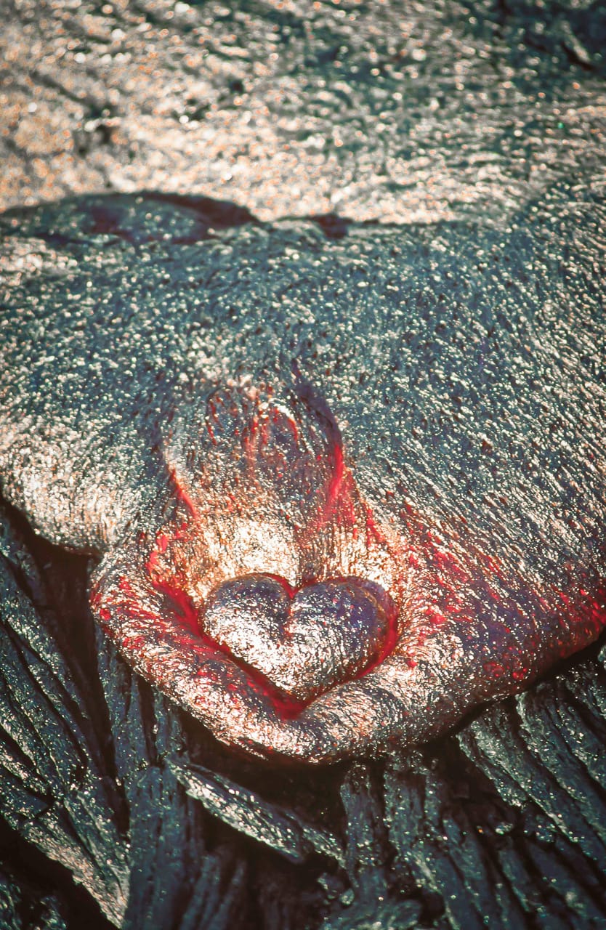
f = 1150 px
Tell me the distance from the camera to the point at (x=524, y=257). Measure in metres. approx. 1.37 metres
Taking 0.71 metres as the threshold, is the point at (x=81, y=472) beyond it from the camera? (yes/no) yes
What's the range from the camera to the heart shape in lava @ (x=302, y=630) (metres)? approx. 1.13 metres
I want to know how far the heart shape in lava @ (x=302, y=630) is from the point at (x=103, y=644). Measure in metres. approx. 0.23 metres
